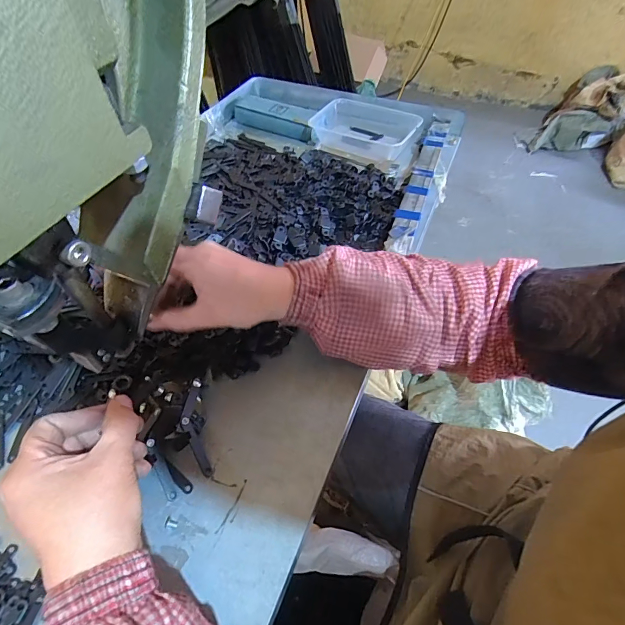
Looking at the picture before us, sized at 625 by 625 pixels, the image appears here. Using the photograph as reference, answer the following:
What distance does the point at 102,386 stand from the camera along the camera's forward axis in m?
0.352

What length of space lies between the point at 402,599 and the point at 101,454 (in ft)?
1.421

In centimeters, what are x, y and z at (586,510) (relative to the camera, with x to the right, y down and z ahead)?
(15.8, 11.4, 21.6)

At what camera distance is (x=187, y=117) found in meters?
0.191

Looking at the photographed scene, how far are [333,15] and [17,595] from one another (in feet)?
5.889

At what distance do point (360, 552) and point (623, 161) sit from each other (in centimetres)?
234.1

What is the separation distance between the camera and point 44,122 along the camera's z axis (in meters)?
0.132

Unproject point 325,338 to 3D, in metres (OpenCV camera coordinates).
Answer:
(0.012, 0.023, 0.333)

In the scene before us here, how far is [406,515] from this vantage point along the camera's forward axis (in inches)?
18.90

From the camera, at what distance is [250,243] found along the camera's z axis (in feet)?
1.460

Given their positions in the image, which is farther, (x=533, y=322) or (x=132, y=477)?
(x=533, y=322)

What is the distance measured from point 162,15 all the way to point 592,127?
8.530 feet

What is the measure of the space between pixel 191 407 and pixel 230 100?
0.569 m

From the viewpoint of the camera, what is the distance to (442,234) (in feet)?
5.527

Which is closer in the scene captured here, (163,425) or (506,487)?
(163,425)

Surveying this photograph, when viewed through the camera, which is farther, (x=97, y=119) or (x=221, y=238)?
(x=221, y=238)

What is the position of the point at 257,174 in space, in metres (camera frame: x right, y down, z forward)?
(-0.081, -0.203, 0.550)

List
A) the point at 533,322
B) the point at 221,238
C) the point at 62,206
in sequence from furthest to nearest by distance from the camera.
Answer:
1. the point at 221,238
2. the point at 533,322
3. the point at 62,206

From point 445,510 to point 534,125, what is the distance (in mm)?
2548

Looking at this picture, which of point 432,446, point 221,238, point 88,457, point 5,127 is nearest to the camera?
point 5,127

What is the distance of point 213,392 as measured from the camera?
352 millimetres

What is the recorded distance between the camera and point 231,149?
606mm

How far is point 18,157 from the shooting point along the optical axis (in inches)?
5.01
